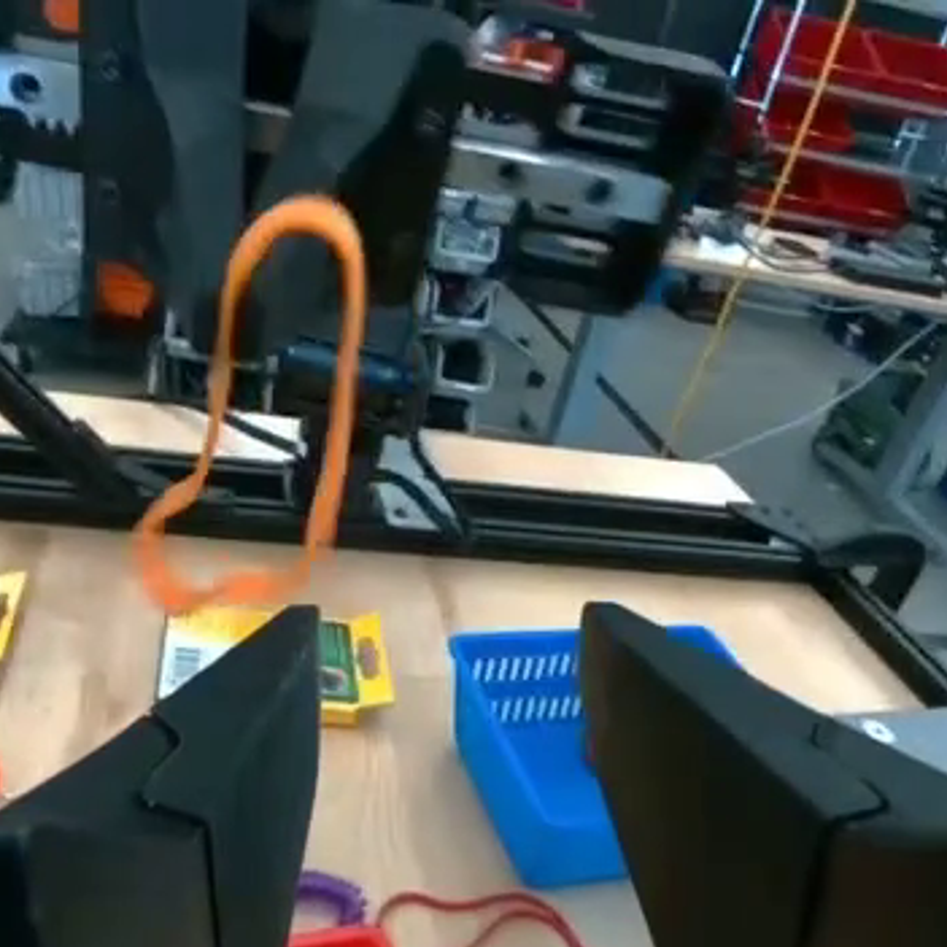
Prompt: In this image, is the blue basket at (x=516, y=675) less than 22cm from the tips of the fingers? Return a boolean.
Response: false

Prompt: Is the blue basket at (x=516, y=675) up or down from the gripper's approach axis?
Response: down

